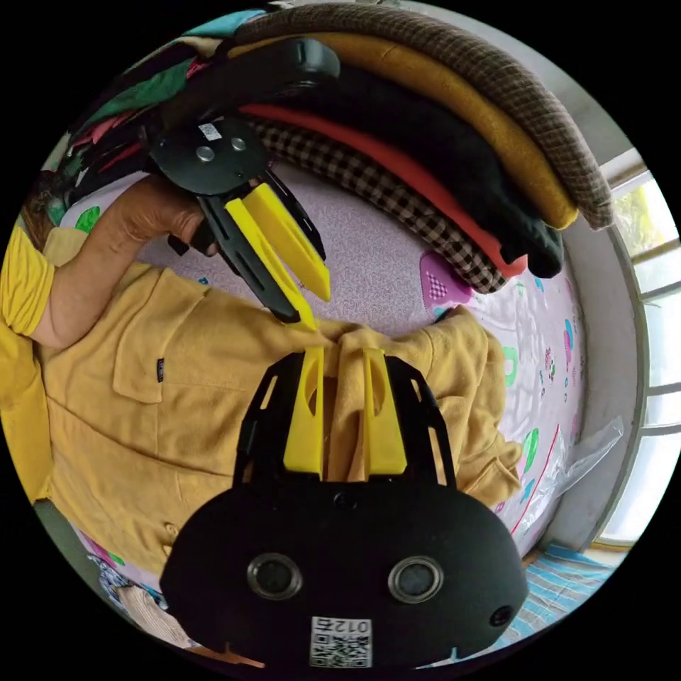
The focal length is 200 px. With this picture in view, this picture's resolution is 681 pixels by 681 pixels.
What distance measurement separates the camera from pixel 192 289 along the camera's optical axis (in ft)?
0.643

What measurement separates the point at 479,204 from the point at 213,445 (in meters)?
0.432

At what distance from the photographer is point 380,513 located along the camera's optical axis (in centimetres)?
4.0

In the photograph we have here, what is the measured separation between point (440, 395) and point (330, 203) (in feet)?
1.098

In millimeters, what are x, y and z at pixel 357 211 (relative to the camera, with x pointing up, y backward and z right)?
(224, -287, 27)

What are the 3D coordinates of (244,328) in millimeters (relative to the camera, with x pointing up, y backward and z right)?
(18, -200, -106)

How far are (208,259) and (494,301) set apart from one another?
0.554 m

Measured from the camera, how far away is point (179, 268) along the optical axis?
210mm

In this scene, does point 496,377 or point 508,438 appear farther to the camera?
point 508,438

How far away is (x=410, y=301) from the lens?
0.299 m

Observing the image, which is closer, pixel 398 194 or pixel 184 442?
pixel 184 442

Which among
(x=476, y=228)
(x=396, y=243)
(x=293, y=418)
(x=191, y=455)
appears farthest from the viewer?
(x=396, y=243)

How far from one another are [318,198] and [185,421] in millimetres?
371

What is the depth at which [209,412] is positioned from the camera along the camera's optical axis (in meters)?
0.190

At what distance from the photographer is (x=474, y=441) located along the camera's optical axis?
0.890 ft

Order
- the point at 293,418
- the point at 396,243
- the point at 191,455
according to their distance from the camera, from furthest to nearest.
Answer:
the point at 396,243
the point at 191,455
the point at 293,418

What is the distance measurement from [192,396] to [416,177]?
40.7 cm

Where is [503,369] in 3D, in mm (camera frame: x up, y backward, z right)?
(-43, -273, 279)

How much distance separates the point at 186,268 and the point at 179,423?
0.668 ft

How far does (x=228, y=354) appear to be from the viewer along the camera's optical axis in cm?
19.6

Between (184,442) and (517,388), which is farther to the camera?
(517,388)

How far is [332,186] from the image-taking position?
0.279 m

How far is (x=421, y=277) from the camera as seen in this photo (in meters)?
0.314
